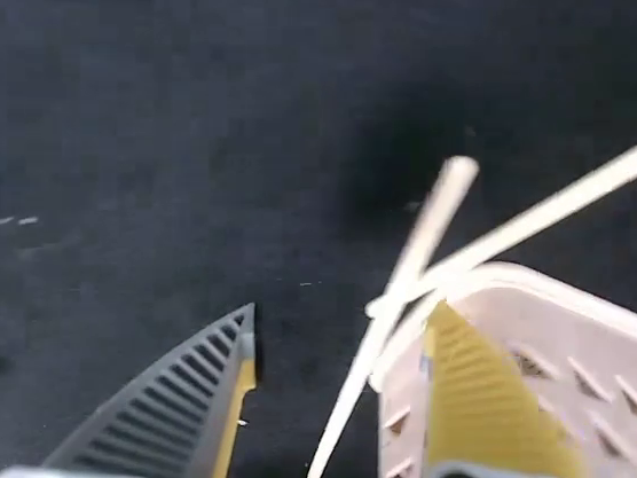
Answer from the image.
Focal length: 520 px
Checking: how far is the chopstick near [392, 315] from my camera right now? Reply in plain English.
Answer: Depth: 170mm.
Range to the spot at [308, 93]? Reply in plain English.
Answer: It's 124mm away.
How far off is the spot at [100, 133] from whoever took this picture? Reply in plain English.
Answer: 133mm or so.
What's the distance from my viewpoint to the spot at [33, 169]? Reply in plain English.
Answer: The camera is 140mm from the spot at [33, 169].
